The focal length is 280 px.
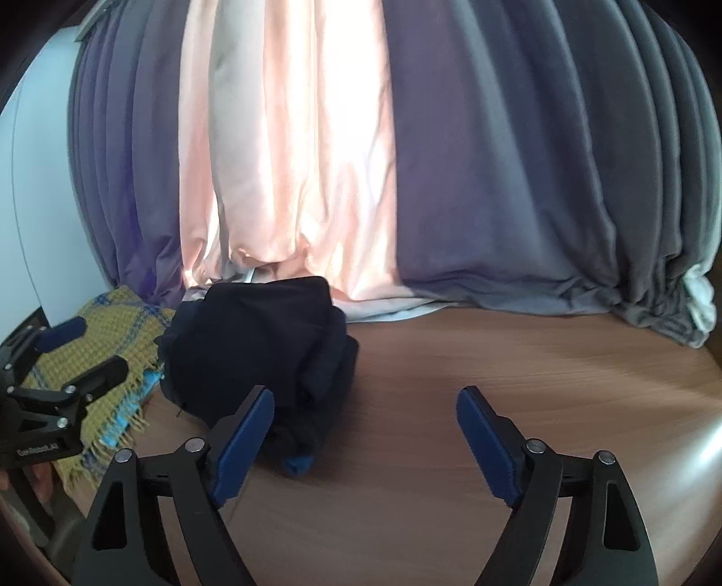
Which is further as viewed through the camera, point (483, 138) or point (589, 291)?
point (589, 291)

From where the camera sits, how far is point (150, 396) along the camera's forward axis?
38.5cm

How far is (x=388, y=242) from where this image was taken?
19.58 inches

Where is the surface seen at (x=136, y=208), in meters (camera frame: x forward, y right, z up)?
(0.451, -0.525, 0.231)

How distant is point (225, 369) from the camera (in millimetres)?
257

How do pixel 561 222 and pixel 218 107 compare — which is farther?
pixel 561 222

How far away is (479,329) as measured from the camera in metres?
0.466

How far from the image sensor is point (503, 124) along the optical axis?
1.020 feet

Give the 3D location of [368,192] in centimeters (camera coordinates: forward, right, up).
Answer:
(45.3, 0.5, 20.0)

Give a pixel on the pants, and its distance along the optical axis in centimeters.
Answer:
[257,356], 27.5 centimeters

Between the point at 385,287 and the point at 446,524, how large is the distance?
1.380 feet

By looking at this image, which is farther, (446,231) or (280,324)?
(446,231)

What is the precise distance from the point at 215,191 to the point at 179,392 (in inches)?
11.87

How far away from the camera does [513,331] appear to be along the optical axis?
44.6 centimetres

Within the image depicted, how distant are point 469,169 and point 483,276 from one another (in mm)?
221

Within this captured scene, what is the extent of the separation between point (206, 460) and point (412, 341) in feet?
1.371

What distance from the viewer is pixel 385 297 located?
0.537m

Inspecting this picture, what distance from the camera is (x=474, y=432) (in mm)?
94
